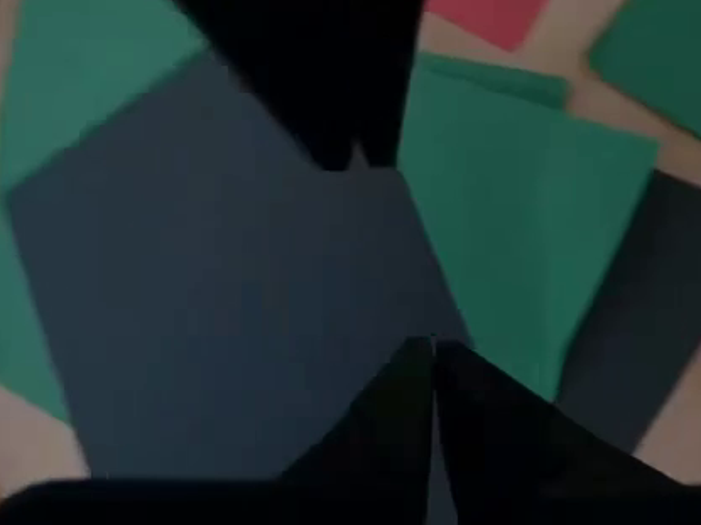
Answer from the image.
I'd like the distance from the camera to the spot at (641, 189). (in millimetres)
Approximately 194 millimetres.
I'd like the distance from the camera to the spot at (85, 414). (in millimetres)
Approximately 307 millimetres.
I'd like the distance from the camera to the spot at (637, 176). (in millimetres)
Approximately 194 millimetres.
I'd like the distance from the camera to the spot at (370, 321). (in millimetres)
Approximately 239 millimetres.
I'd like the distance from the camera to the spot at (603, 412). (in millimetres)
Approximately 201 millimetres.
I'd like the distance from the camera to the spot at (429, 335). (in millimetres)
Approximately 229 millimetres.
